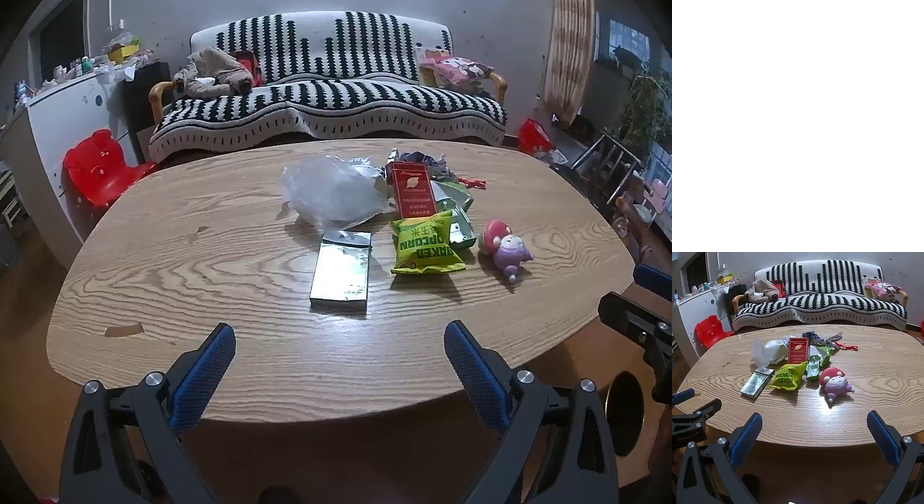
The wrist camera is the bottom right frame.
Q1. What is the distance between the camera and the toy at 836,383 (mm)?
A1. 260 millimetres

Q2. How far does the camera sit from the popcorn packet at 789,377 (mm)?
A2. 288 millimetres

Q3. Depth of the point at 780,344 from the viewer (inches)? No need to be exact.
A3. 14 inches

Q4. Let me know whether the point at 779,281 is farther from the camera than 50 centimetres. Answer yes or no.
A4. yes

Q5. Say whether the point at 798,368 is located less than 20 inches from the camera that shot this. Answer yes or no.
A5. yes

